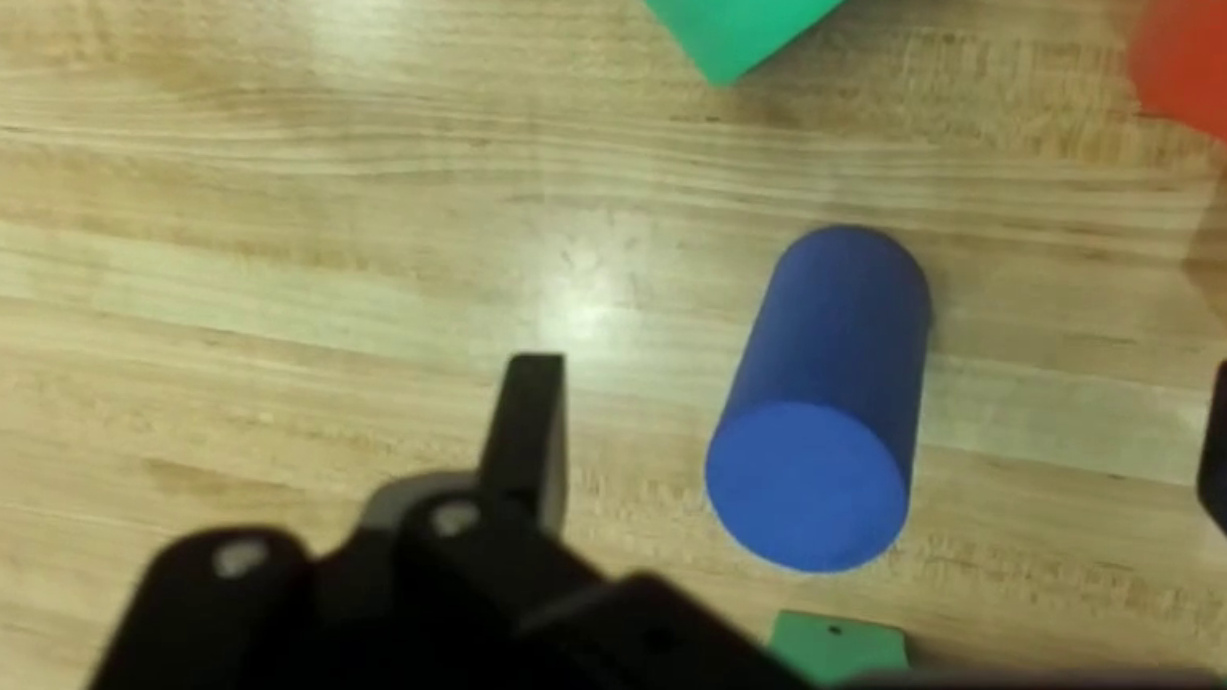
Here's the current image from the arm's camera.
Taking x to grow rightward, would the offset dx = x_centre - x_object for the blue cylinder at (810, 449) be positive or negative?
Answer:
negative
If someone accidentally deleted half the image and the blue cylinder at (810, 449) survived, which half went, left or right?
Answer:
left
